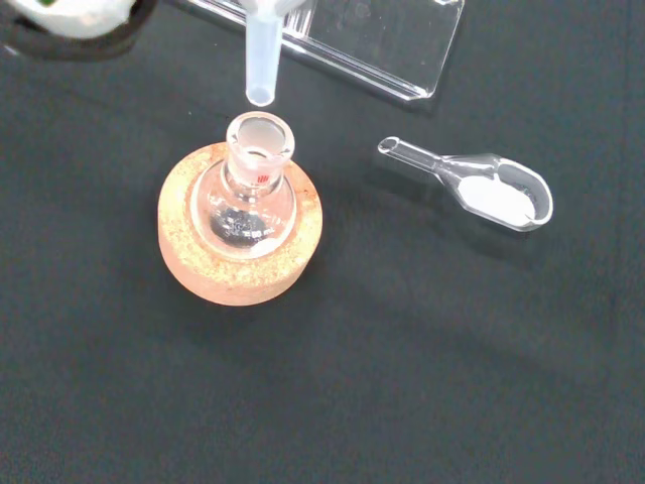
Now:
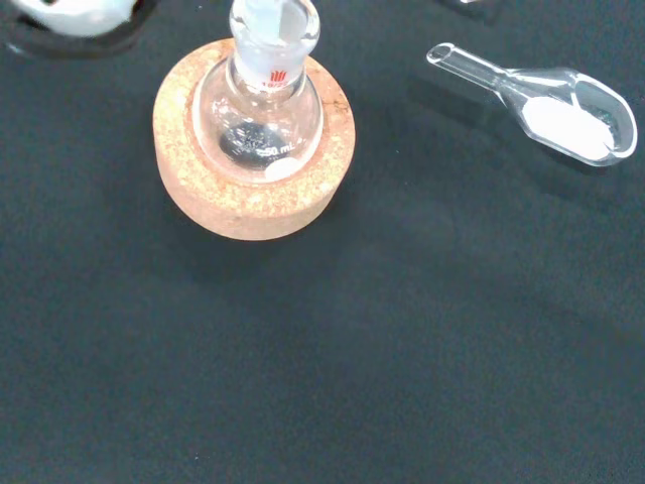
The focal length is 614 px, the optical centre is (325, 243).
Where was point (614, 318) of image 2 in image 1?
[542, 356]
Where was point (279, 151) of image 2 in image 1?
[262, 234]
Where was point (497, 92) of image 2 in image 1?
[436, 174]
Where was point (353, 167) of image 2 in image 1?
[321, 242]
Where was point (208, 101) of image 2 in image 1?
[203, 196]
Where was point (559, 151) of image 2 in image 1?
[490, 220]
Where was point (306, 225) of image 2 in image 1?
[284, 291]
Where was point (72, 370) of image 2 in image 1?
[93, 424]
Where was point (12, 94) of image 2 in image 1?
[34, 192]
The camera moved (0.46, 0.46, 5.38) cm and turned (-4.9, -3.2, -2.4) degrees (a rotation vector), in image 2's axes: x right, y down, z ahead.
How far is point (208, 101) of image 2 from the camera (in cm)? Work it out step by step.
In image 1: (203, 196)
Lens distortion: small
Without the rotation = (203, 196) rotated by (4.9, 3.2, 2.4) degrees = (240, 139)
Shift in y = 139 - 101 = 38 px
Pixels from centre = 139 - 243 = -104 px
Depth = (focal length · move down - pixels from centre · move ahead) / shift = (614 · 0.46 - (-104) · 5.38) / 38 = (282.44 - (-559.52)) / 38 = 841.96 / 38 = 22.2 cm
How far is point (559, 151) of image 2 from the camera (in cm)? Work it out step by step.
In image 1: (490, 220)
Lens distortion: small
Without the rotation = (490, 220) rotated by (4.9, 3.2, 2.4) degrees = (531, 174)
Shift in x = 531 - 559 = -28 px
Pixels from centre = 531 - 325 = 206 px
Depth = (focal length · move right - pixels from centre · move ahead) / shift = (614 · 0.46 - 206 · 5.38) / (-28) = (282.44 - 1108.28) / (-28) = -825.84 / (-28) = 29.5 cm
